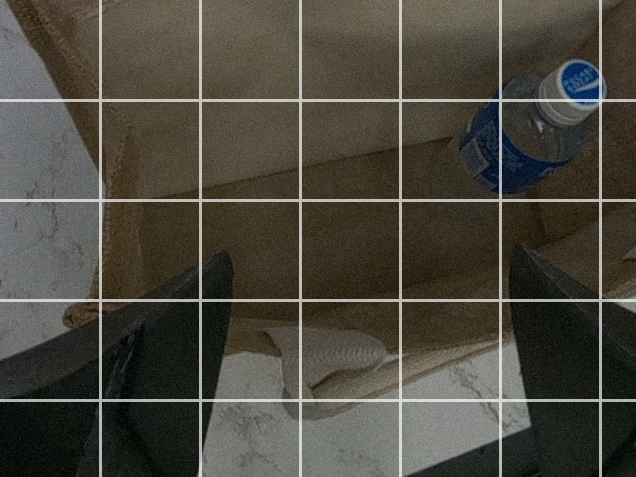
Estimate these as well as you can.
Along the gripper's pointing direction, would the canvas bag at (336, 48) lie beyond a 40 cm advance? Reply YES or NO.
NO

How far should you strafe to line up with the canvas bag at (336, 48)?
left 2.3 cm

